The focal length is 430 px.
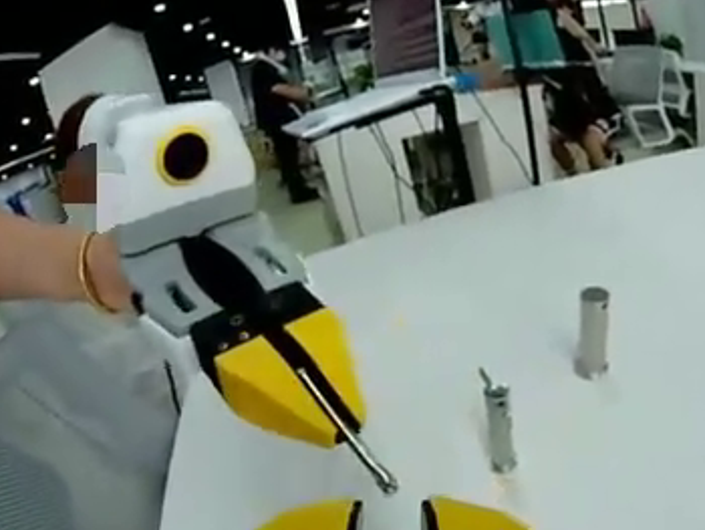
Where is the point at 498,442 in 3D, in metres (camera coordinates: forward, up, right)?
(0.206, -0.094, 0.079)

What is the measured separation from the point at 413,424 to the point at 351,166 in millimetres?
1857

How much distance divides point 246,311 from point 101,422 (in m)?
0.23

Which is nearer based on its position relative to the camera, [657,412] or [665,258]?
[657,412]

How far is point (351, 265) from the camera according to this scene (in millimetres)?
530

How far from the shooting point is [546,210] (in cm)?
52.3

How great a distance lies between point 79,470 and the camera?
249mm

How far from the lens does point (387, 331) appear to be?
0.38 m

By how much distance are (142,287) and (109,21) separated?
14.600ft

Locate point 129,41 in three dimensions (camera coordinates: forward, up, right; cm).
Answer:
(324.4, 217.4, -210.6)

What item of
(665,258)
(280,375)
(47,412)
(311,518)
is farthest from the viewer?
(665,258)

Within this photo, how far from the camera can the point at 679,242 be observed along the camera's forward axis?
368mm

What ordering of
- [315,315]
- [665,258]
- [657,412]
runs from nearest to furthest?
[315,315]
[657,412]
[665,258]

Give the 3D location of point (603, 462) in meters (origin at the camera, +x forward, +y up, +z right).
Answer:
(0.196, -0.111, 0.146)

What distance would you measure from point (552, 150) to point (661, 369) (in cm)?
211.3

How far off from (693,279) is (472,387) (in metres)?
0.25

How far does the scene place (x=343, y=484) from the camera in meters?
0.24

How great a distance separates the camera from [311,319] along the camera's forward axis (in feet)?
0.52

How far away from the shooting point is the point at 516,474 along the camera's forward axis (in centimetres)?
21.2

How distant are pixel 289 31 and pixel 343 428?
531.7 centimetres

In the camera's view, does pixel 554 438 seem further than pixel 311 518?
Yes

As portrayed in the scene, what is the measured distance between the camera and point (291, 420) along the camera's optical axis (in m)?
0.13

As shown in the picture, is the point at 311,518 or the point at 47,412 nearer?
the point at 311,518
